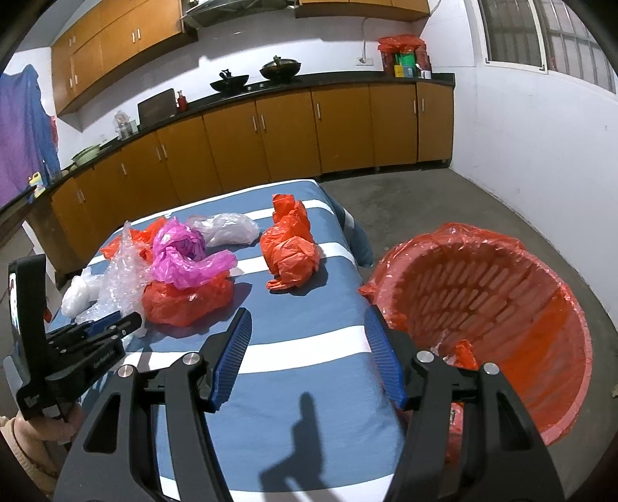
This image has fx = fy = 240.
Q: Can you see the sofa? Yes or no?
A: no
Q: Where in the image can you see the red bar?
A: red bar not found
